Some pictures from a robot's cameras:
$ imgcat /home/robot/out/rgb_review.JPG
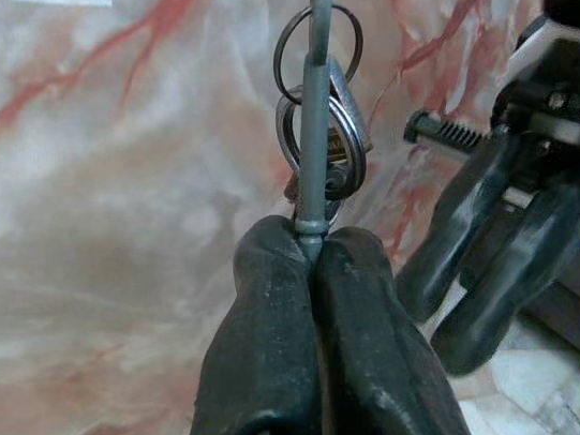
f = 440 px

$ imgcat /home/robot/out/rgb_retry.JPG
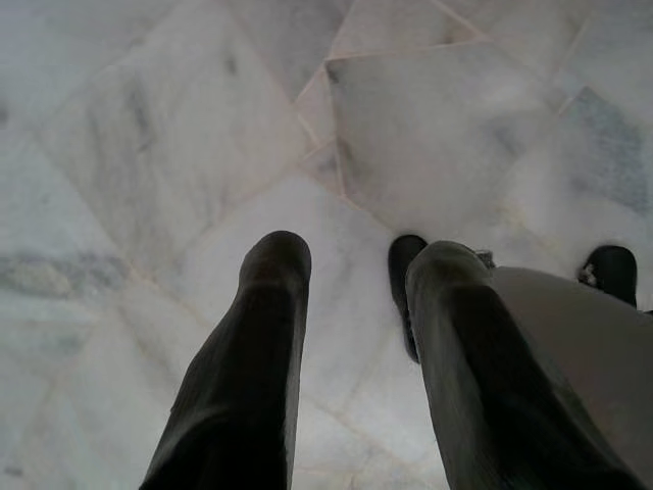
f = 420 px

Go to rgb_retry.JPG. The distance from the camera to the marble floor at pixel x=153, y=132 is 0.668m.
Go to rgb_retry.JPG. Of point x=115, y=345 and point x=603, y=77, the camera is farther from point x=115, y=345.
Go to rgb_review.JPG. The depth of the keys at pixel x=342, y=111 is 0.100m.
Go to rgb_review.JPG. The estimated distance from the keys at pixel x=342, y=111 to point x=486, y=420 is 1.090m.
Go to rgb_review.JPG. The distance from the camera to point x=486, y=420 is 0.978m.
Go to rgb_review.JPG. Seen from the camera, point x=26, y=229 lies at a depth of 0.187m.
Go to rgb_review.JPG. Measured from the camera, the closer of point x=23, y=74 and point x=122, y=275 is point x=23, y=74.
